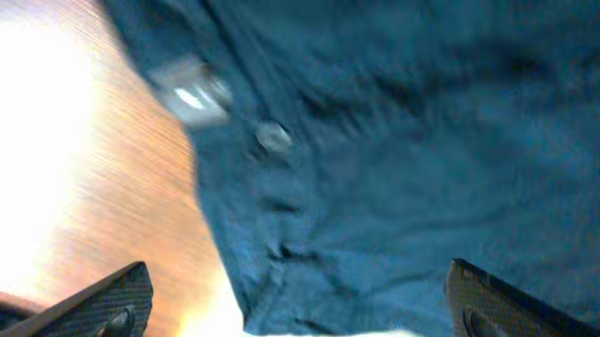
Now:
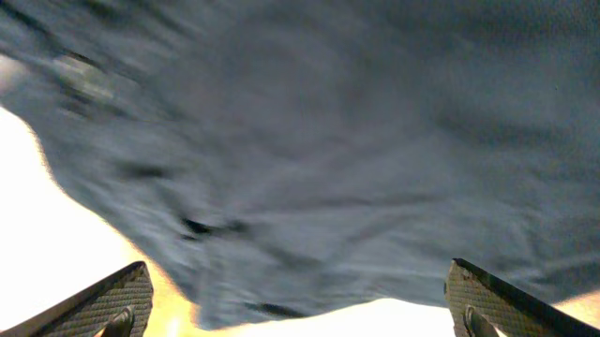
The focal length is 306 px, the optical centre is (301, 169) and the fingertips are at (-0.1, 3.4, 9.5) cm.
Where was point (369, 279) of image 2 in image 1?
[392, 313]
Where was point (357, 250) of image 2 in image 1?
[393, 289]
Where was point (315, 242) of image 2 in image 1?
[364, 278]
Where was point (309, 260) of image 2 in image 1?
[354, 291]
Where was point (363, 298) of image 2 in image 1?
[381, 327]
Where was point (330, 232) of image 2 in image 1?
[378, 271]
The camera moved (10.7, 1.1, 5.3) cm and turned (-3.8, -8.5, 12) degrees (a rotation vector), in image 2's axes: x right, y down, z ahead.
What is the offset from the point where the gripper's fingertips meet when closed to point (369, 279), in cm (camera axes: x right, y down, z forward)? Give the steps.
Same point in image 1: (392, 313)
Lens distortion: small
Corrected for the turn = (392, 313) rotated by (3.8, 8.5, -12) degrees = (468, 270)
Disparity in x = 468 − 369 = 99 px
Pixels from centre = 468 − 301 = 167 px
Depth = (focal length × move right − pixels from centre × move ahead) ÷ disparity = (306 × 10.7 − 167 × 5.3) ÷ 99 = (3274.2 − 885.1) ÷ 99 = 2389.1 ÷ 99 = 24.1 cm
Right of the camera = (x − centre x) × depth ÷ focal length = (369 − 301) × 24.1 ÷ 306 = 5.4 cm
Down from the camera = (y − centre y) × depth ÷ focal length = (279 − 169) × 24.1 ÷ 306 = 8.7 cm
From the fingertips = (right, down, depth) − fingertips = (5.4, 8.7, 24.1) − (-0.1, 3.4, 9.5) = (5.5, 5.3, 14.6) cm
Between the fingers? no
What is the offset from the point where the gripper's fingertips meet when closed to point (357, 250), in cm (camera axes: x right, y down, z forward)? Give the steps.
Same point in image 1: (393, 289)
Lens distortion: small
Corrected for the turn = (393, 289) rotated by (3.8, 8.5, -12) degrees = (465, 246)
Disparity in x = 465 − 357 = 108 px
Pixels from centre = 465 − 301 = 164 px
Depth = (focal length × move right − pixels from centre × move ahead) ÷ disparity = (306 × 10.7 − 164 × 5.3) ÷ 108 = (3274.2 − 869.2) ÷ 108 = 2405 ÷ 108 = 22.3 cm
Right of the camera = (x − centre x) × depth ÷ focal length = (357 − 301) × 22.3 ÷ 306 = 4.1 cm
Down from the camera = (y − centre y) × depth ÷ focal length = (250 − 169) × 22.3 ÷ 306 = 5.9 cm
From the fingertips = (right, down, depth) − fingertips = (4.1, 5.9, 22.3) − (-0.1, 3.4, 9.5) = (4.2, 2.5, 12.8) cm
Between the fingers? no
